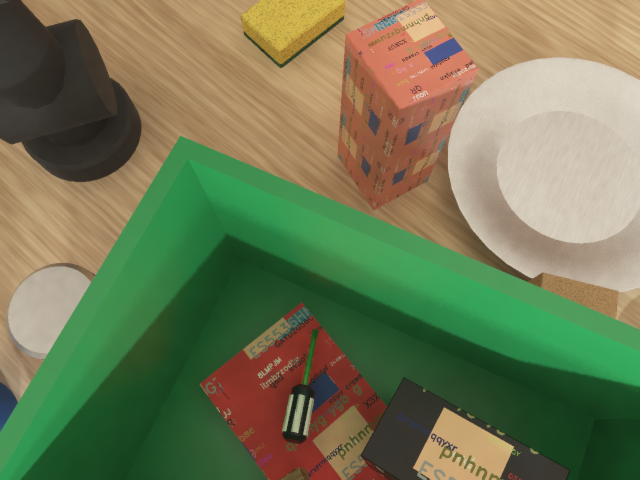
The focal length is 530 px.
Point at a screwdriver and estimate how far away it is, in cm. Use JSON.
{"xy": [301, 401], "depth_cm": 43.7}
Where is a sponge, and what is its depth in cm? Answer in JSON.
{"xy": [290, 25], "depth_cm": 57.4}
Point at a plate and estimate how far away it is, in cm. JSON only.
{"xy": [554, 169], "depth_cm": 55.0}
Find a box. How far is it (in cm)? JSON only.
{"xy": [399, 100], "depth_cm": 36.2}
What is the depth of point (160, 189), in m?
0.31
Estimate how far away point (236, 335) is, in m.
0.50
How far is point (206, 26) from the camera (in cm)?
61.2
